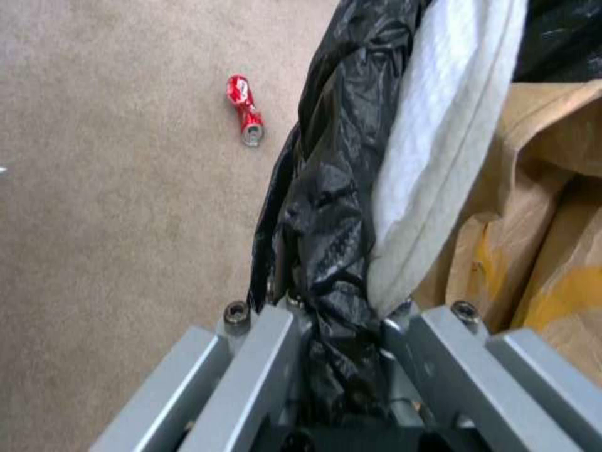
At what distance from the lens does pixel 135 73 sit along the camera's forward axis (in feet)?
2.175

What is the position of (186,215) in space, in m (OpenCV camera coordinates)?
(-0.217, -0.013, 0.578)

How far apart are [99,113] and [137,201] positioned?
16.3cm

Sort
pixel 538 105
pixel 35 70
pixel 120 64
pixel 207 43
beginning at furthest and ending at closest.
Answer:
1. pixel 207 43
2. pixel 120 64
3. pixel 35 70
4. pixel 538 105

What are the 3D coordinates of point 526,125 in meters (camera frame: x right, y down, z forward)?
(0.069, -0.023, 0.095)

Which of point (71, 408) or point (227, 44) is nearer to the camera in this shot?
point (71, 408)

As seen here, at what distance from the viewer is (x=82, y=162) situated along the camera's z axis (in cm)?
52.9

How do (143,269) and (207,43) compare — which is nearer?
(143,269)

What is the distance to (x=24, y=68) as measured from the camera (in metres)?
0.552

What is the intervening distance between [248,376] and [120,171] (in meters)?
0.587

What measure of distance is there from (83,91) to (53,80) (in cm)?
4.8

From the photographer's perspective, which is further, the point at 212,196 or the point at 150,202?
the point at 212,196

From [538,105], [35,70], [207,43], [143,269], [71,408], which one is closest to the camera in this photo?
[538,105]

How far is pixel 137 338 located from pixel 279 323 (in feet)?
1.493

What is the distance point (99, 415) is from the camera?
39.7cm

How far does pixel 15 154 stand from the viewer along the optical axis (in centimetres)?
48.6

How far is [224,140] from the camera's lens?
701mm

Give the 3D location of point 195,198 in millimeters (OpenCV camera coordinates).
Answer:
(-208, -38, 602)

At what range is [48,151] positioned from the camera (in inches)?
20.10

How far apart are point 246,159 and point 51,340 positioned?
1.412 feet

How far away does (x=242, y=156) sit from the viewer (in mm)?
706

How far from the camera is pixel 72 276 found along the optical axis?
1.476 feet

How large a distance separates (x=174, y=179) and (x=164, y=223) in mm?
79
